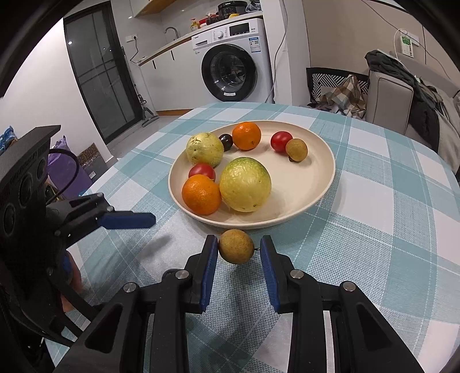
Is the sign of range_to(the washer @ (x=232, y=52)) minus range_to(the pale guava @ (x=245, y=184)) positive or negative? Positive.
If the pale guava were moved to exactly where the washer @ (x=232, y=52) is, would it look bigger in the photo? No.
